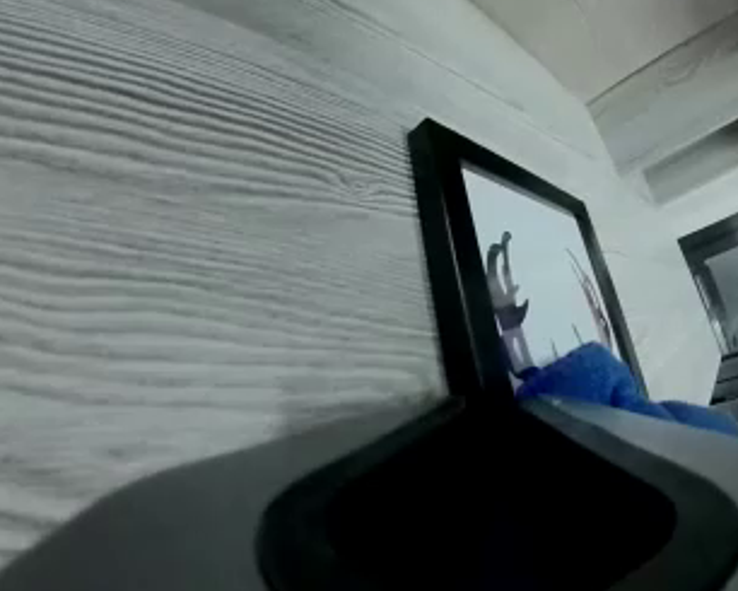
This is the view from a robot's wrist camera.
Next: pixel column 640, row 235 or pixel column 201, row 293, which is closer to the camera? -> Pretty sure it's pixel column 201, row 293.
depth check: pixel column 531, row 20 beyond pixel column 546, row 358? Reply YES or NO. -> YES.
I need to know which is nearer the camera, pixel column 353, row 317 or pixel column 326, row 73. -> Pixel column 353, row 317 is closest.
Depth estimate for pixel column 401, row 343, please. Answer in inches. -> That's 4.5 in.
